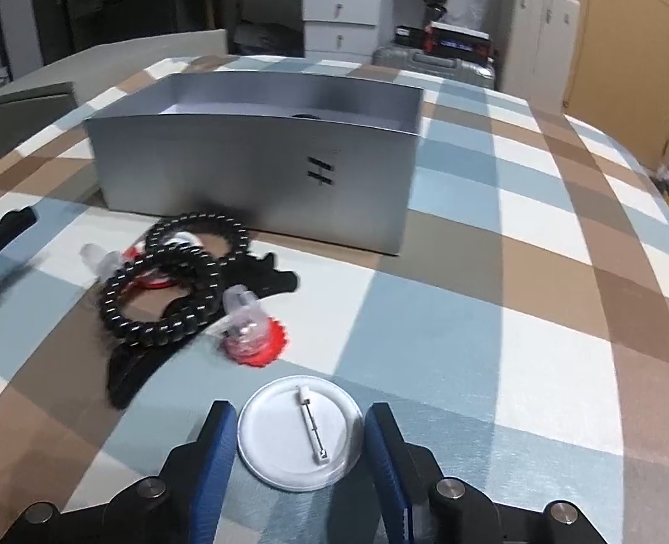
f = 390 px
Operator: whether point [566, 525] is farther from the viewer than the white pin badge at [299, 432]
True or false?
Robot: false
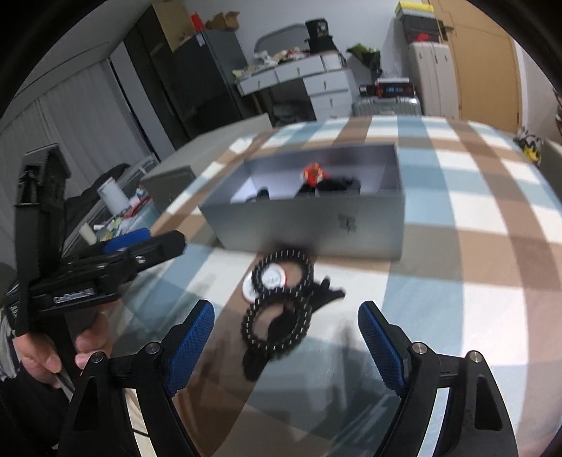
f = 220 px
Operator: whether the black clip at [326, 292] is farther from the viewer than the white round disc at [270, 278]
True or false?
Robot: false
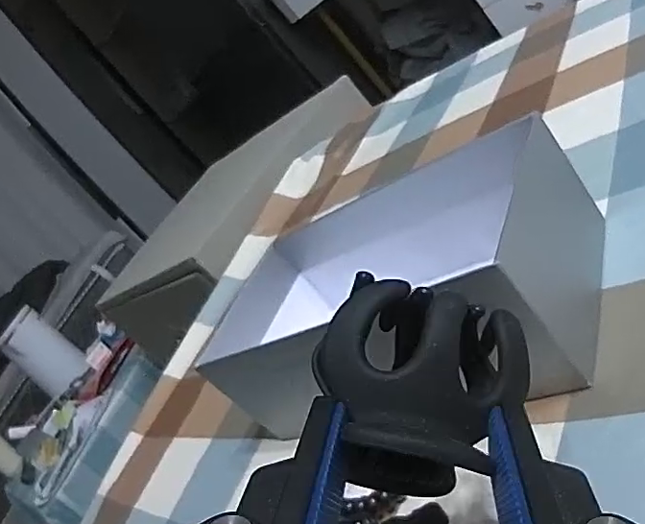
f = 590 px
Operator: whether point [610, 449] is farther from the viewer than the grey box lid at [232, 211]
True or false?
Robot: false
